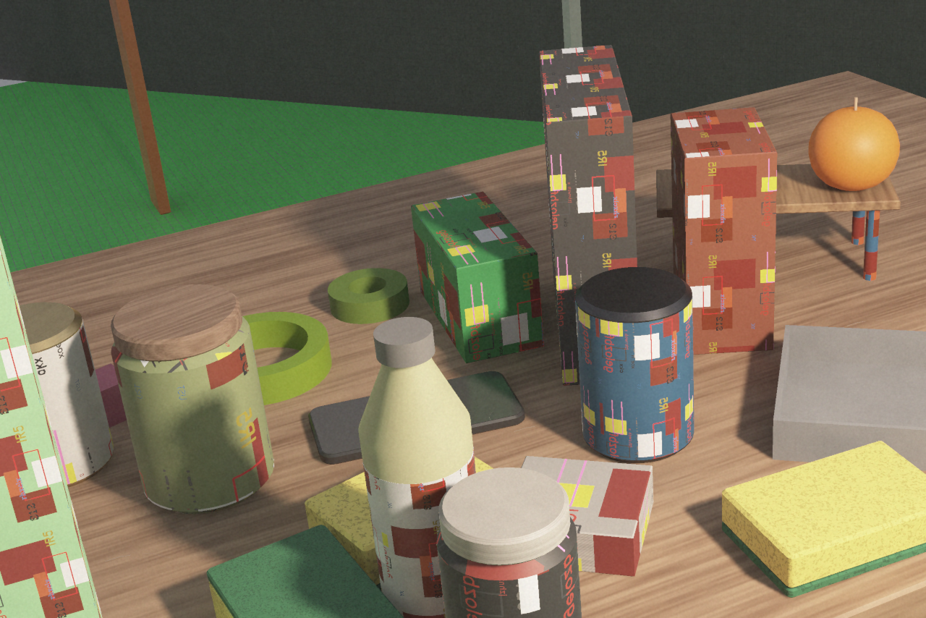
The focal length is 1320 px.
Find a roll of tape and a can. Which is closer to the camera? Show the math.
Roll of tape: pixel (368, 296), depth ~ 107.5 cm
Can: pixel (636, 363), depth ~ 82.2 cm
Comparison: 82.2 < 107.5
Closer: can
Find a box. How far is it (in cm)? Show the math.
Pixel: (586, 178)
Edges: (550, 217), (634, 212)
Apparent size = sqrt((634 - 550)**2 + (217 - 212)**2) = 84 px
Actual size ~ 5.7 cm
Depth = focal length * actual size / apparent size = 1320 * 5.7 / 84 = 89.6 cm
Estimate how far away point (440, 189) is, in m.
1.325
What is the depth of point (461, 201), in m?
1.078
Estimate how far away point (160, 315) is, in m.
0.826
